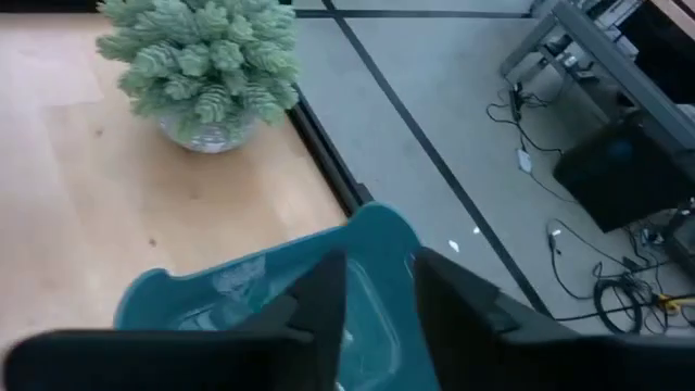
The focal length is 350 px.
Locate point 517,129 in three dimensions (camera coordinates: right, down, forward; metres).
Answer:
(1.063, -0.424, 2.214)

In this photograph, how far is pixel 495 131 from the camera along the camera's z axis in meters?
2.107

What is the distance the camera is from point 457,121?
6.604 ft

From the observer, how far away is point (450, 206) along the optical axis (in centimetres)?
164.9

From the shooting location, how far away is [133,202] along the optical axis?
11.18 inches

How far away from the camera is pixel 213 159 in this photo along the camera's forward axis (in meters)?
0.331

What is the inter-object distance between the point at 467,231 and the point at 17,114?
157.5 centimetres

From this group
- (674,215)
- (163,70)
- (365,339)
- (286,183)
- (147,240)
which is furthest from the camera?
(674,215)

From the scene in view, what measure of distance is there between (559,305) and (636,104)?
115.8 centimetres

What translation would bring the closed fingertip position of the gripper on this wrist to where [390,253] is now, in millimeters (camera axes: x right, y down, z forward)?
(23, 29, 183)

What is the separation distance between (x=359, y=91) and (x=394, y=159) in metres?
0.427

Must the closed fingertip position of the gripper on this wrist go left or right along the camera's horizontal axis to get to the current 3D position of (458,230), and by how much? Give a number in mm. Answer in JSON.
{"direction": "right", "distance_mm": 486}

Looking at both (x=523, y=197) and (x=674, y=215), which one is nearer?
(x=523, y=197)

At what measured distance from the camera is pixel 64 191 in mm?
268

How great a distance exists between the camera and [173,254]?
27.6 centimetres

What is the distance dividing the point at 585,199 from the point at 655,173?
1.171ft

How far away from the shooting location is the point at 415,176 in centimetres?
166.1

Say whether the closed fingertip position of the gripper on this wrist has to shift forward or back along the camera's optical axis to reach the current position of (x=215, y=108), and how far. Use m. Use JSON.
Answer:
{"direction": "forward", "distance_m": 0.133}

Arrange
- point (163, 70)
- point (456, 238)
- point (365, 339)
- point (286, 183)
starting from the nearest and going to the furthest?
1. point (163, 70)
2. point (365, 339)
3. point (286, 183)
4. point (456, 238)

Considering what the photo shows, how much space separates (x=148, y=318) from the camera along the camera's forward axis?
205mm

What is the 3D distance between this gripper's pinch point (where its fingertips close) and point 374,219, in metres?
0.174

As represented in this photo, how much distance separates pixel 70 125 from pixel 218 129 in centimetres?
13.5

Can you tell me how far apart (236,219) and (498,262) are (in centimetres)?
153.2

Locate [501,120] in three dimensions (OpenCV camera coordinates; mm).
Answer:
(951, -482, 2197)

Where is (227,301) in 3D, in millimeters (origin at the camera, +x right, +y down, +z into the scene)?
(-90, 77, 257)

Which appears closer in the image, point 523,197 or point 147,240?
point 147,240

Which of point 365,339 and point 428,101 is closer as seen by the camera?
point 365,339
